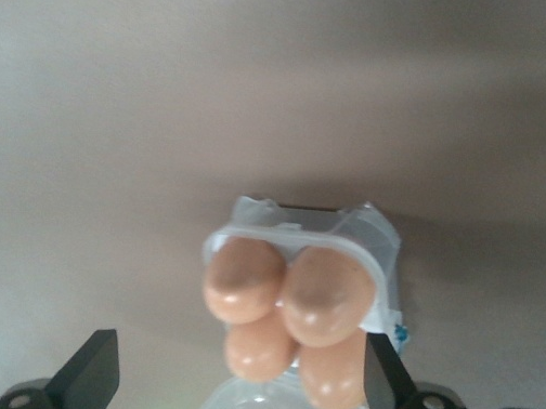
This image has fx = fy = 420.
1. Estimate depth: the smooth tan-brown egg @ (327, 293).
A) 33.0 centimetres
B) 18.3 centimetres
B
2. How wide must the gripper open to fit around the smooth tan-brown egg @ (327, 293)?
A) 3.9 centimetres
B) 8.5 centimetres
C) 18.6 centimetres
A
